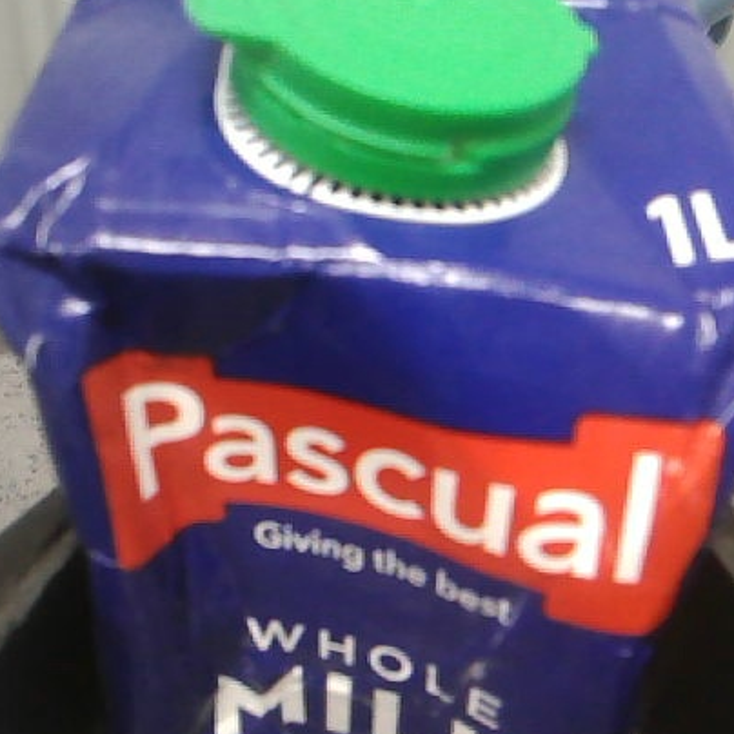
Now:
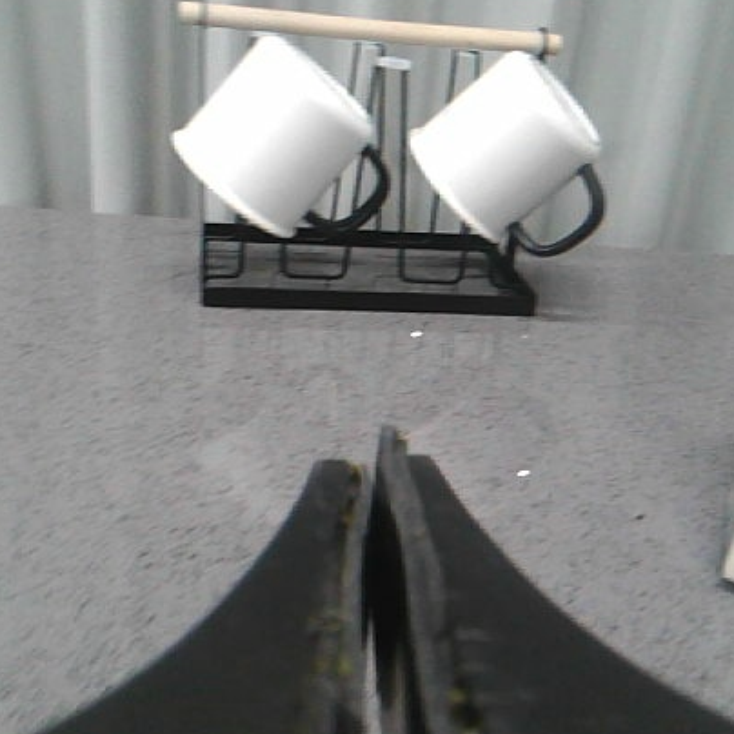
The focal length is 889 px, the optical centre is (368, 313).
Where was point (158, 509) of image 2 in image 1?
out of view
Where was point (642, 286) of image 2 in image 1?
hidden
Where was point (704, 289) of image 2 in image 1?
hidden
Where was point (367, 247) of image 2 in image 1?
out of view
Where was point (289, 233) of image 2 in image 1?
out of view
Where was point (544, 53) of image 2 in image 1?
out of view
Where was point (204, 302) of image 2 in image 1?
out of view
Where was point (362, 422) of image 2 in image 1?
out of view
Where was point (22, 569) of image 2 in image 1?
out of view
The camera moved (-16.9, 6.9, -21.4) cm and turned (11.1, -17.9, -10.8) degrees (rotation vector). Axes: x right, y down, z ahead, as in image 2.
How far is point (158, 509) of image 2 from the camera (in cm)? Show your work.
Match in image 1: out of view, so can't triangulate
Depth by eye ≈ 37.7 cm
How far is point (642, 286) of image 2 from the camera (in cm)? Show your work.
Match in image 1: hidden, so can't triangulate
Depth by eye ≈ 68.0 cm
